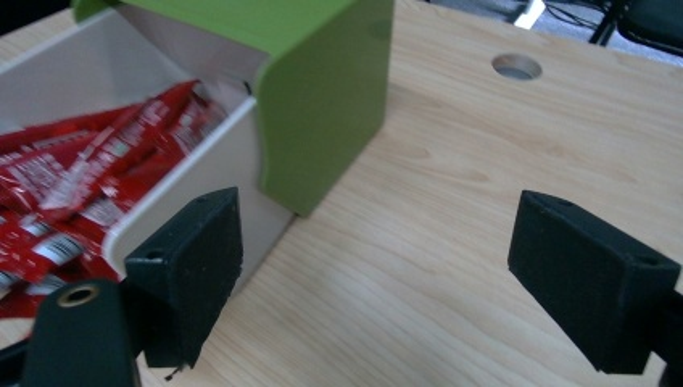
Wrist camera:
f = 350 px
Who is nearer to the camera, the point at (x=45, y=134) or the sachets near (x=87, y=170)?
sachets near (x=87, y=170)

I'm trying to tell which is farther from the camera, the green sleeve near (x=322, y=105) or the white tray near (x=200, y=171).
green sleeve

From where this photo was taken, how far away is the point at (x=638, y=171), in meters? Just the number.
0.273

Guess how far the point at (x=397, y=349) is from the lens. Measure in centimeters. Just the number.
20.1

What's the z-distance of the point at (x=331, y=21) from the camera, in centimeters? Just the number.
17.4

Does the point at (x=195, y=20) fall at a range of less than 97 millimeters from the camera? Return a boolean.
false

